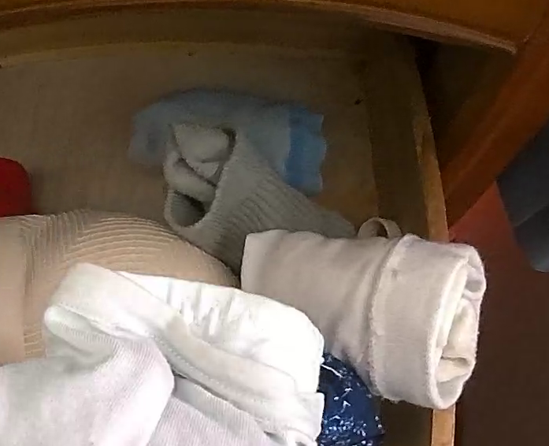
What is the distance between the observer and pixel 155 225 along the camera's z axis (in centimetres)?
18.8

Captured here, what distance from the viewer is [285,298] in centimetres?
16.4

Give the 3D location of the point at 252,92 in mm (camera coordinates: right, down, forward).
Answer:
(-10, -80, 288)

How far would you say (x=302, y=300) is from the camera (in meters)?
0.159

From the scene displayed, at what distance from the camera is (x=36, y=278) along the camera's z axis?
0.551ft

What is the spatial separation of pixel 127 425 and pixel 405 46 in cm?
22.2

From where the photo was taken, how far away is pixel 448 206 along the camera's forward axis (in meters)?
0.243

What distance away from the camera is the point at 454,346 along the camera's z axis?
143mm

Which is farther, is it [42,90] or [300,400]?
[42,90]

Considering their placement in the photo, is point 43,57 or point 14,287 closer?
point 14,287

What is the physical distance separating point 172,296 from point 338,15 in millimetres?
109

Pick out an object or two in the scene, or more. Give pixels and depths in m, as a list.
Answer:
- rolled white cloth [394,312]: 0.140 m
- beige bra [94,249]: 0.174 m
- bunched white cotton undergarment [157,422]: 0.077 m
- blue patterned cloth [354,430]: 0.137 m

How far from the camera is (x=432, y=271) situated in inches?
5.50

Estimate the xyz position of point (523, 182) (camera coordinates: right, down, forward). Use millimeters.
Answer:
(117, -24, 205)

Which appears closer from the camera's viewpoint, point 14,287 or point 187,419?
point 187,419

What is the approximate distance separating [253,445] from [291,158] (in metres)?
0.159

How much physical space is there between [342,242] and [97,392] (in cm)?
10.9

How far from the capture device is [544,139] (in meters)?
0.181
